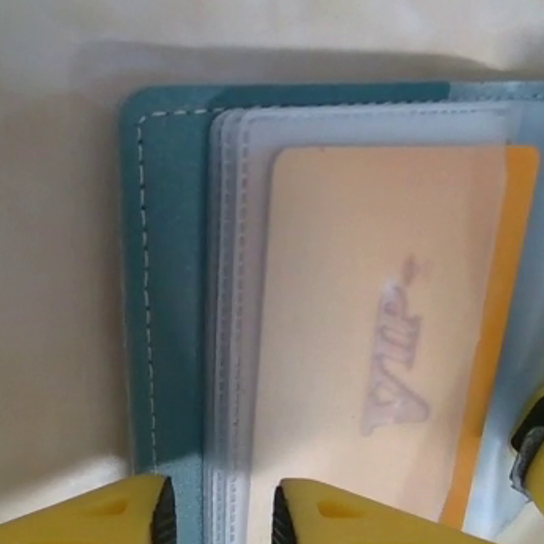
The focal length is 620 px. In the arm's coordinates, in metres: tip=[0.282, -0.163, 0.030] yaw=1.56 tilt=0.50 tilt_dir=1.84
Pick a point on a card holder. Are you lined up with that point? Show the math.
Card holder: pixel (155, 306)
Going straight down, the gripper lands at: (190, 462)
Offset right in the picture: about -0.005 m
Offset up in the picture: about 0.028 m
Picture right, in the arm's axes = (cos(yaw), sin(yaw)) = (cos(1.56), sin(1.56)) = (0.011, 1.000)
Picture up, in the arm's axes = (-sin(yaw), cos(yaw)) = (-1.000, 0.011)
Move = offset right * picture right + offset up * picture up = -0.005 * (0.011, 1.000) + 0.028 * (-1.000, 0.011) = (-0.028, -0.005) m
Goal = tip + move = (0.282, -0.163) + (-0.028, -0.005) = (0.254, -0.168) m
Distance to move = sqrt((-0.028)^2 + (-0.005)^2) = 0.028 m
Lined up (within 0.02 m)? 0.028 >= 0.02, so no
